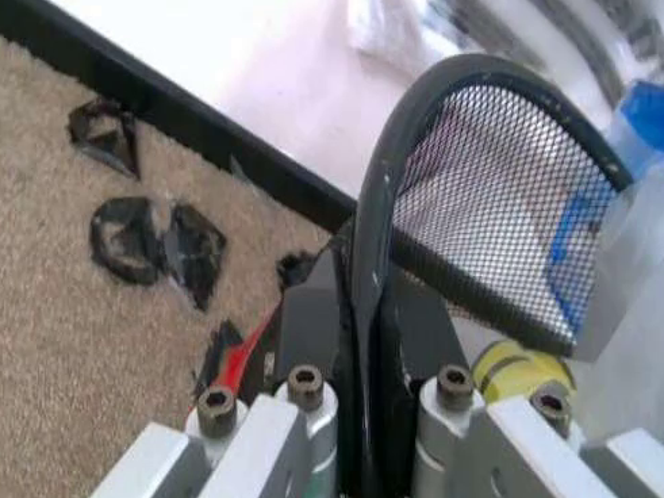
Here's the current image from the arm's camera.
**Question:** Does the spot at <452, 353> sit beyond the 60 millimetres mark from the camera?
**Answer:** yes

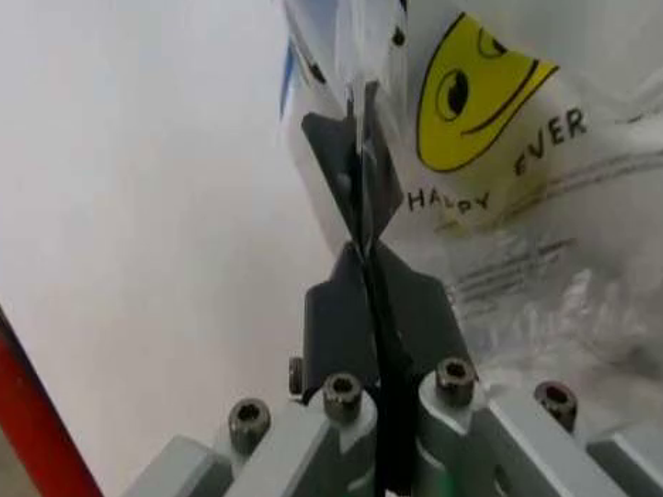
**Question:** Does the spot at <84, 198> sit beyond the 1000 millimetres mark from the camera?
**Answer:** no

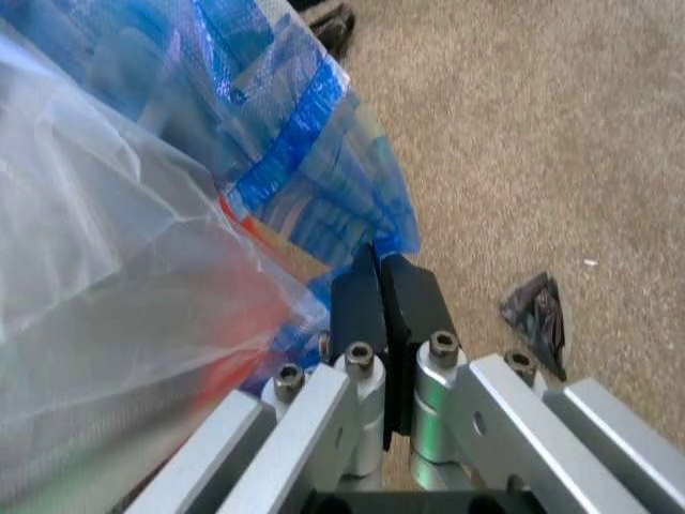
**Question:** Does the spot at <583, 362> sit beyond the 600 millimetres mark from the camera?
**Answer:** no

